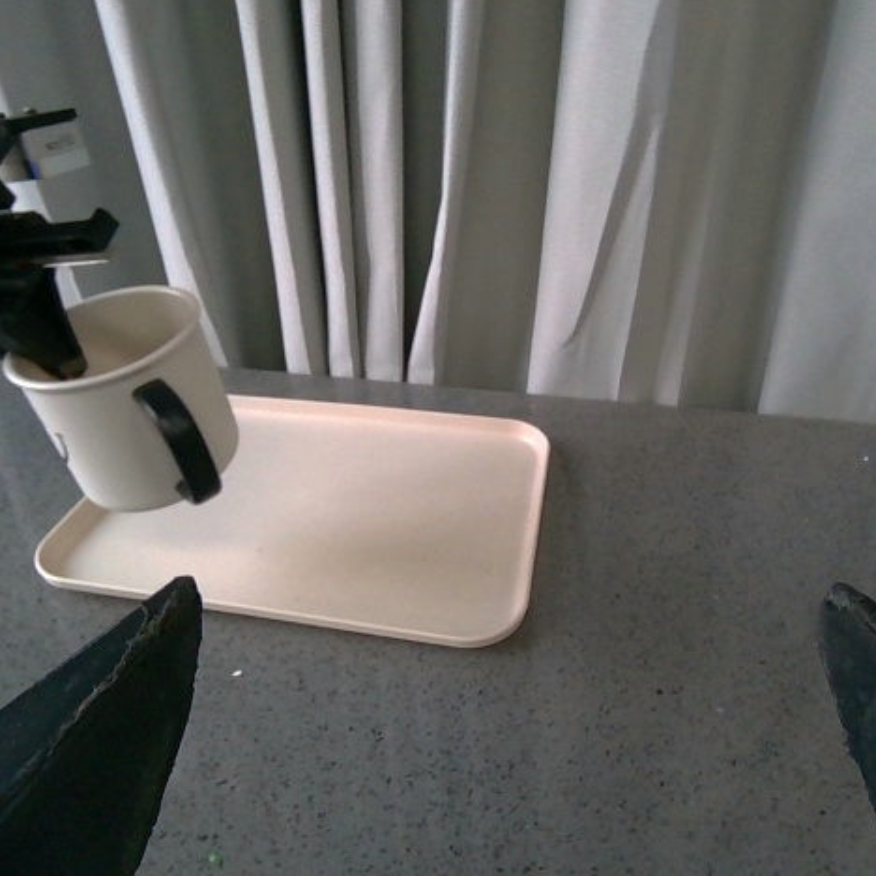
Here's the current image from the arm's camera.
Query: A hand reaching in from which edge of the photo is less likely to knock the mug, right or left?
Result: Right
Query: Would the mug survive a crop that discards the left half of the image?
Result: No
